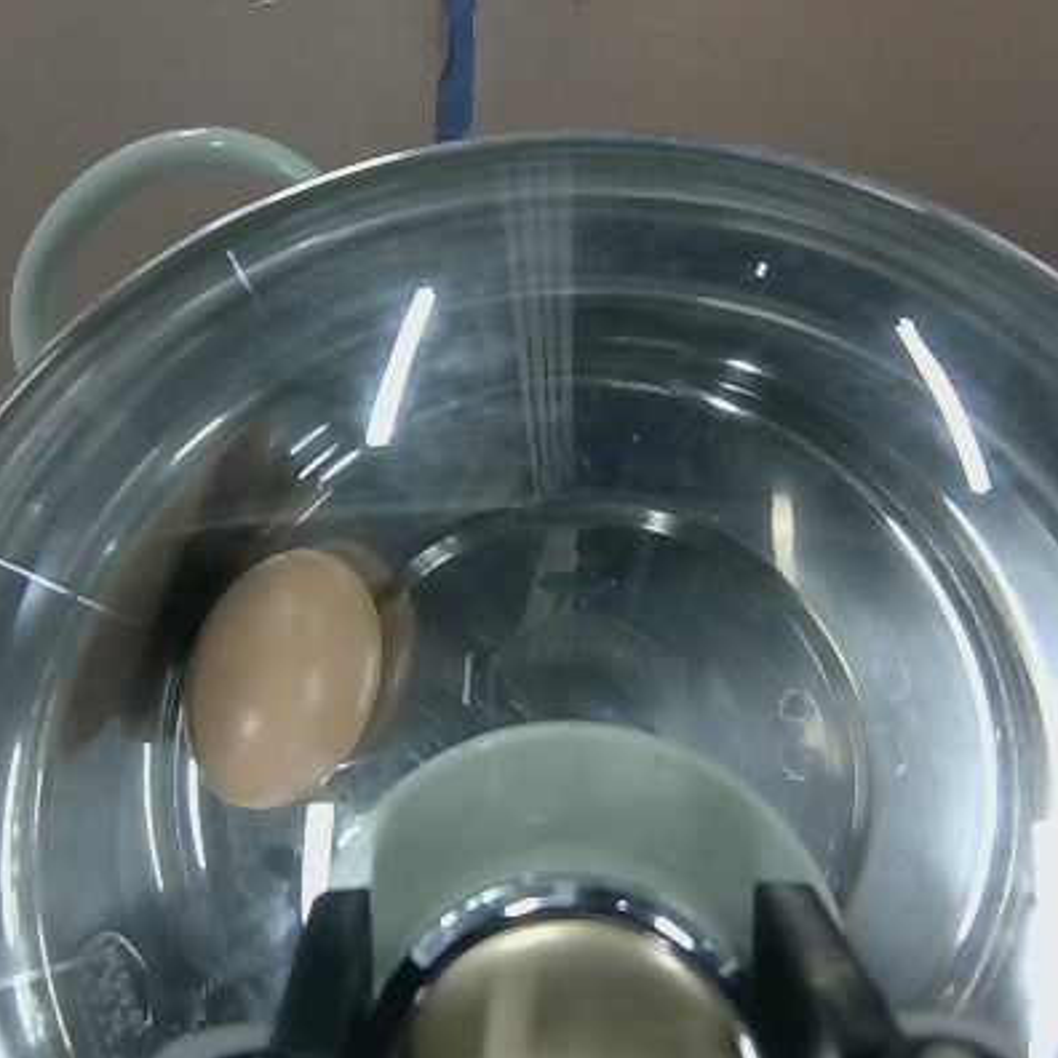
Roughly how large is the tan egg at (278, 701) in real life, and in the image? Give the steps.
Actual size ≈ 5.7 cm
Edge pixels: (261, 808), (304, 550)
Apparent size = sqrt((304 - 261)^2 + (808 - 550)^2) = 262 px
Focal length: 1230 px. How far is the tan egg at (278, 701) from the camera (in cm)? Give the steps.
Depth = focal length * actual size / apparent size = 1230 * 5.7 / 262 = 26.8 cm
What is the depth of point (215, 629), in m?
0.267
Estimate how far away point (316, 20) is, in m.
0.342
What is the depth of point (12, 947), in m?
0.219
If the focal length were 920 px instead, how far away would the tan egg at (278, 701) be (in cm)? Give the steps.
Depth = focal length * actual size / apparent size = 920 * 5.7 / 262 = 20.0 cm
